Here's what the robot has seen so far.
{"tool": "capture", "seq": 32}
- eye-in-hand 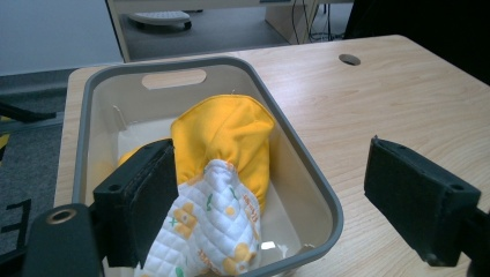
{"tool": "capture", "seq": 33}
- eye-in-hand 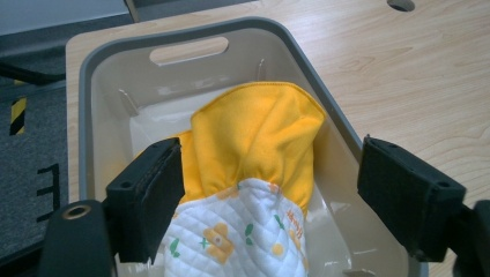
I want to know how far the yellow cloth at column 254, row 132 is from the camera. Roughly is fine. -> Close to 17 cm.
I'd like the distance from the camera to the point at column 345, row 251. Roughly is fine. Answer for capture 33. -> The point at column 345, row 251 sits about 22 cm away.
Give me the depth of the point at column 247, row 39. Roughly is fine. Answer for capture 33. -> Depth: 27 cm.
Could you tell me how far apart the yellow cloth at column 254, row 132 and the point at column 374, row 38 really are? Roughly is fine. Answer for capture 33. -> Best guess: 33 cm.
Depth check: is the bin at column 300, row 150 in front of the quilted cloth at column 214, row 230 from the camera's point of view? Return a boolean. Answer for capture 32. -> False
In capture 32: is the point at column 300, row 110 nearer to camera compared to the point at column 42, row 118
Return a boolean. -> True
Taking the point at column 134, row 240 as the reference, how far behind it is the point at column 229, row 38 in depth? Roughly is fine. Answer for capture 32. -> 175 cm, approximately.
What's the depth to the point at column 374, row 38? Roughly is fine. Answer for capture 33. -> Depth: 39 cm.
